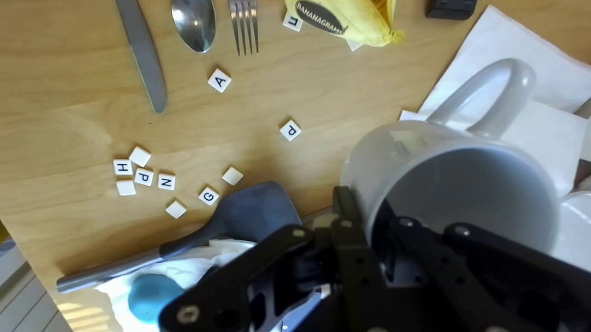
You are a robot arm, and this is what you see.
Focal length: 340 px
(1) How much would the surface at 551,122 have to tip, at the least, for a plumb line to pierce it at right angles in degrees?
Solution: about 7°
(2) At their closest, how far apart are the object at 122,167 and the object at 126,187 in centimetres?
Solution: about 0.8 cm
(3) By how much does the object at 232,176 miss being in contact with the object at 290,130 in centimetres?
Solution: about 7.2 cm
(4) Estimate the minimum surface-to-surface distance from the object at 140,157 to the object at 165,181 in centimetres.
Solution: about 1.9 cm
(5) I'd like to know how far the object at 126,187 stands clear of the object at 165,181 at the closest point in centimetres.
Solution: about 2.9 cm
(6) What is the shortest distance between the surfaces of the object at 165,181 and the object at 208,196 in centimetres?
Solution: about 3.2 cm
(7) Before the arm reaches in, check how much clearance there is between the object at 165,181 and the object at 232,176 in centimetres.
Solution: about 5.7 cm
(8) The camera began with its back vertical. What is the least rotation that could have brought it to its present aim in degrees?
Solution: about 66°
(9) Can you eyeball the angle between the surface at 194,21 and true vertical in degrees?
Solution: about 74°
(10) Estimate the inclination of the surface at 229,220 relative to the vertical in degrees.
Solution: about 75°
